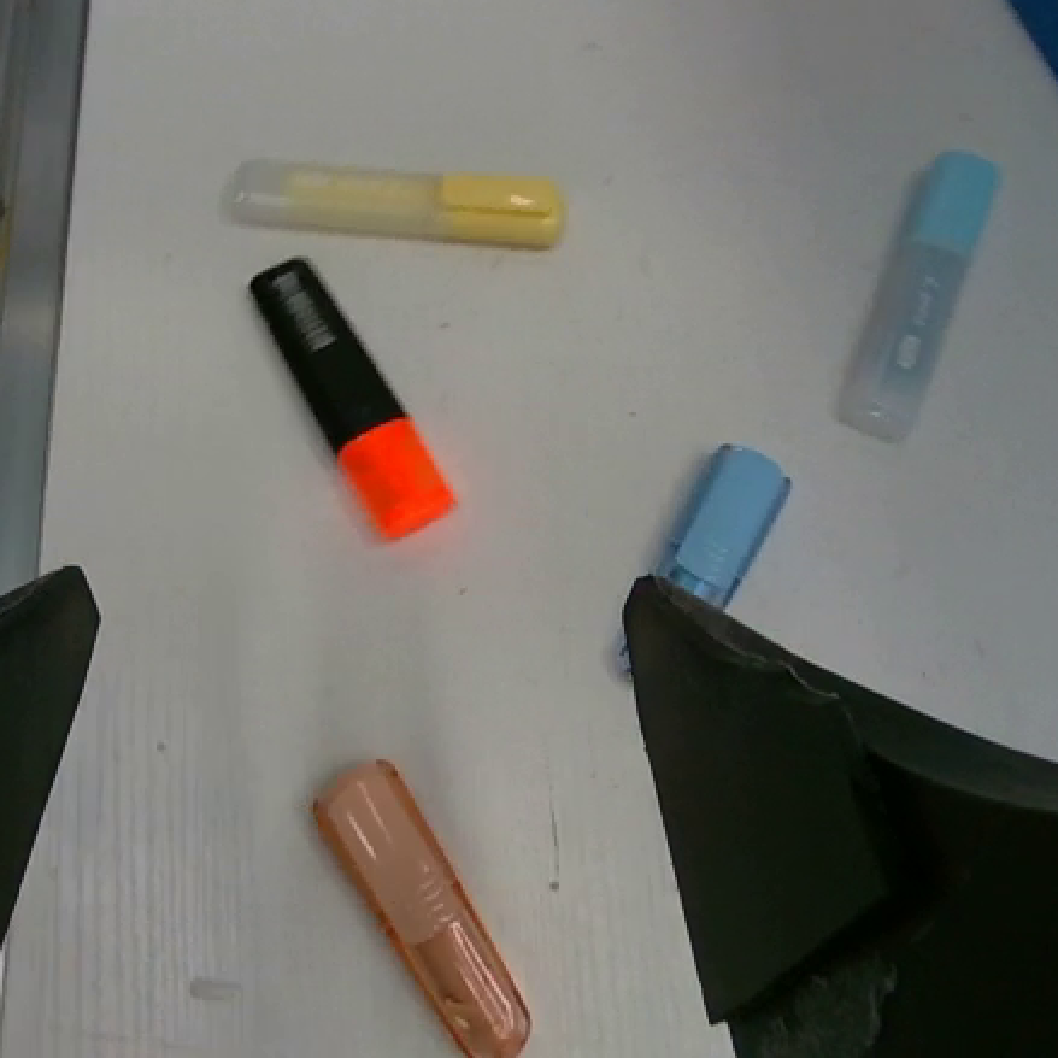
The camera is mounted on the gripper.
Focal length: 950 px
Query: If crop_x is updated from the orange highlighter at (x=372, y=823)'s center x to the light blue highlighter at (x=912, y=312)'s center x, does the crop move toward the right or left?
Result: right
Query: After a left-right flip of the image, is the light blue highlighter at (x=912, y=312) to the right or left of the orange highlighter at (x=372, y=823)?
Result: left
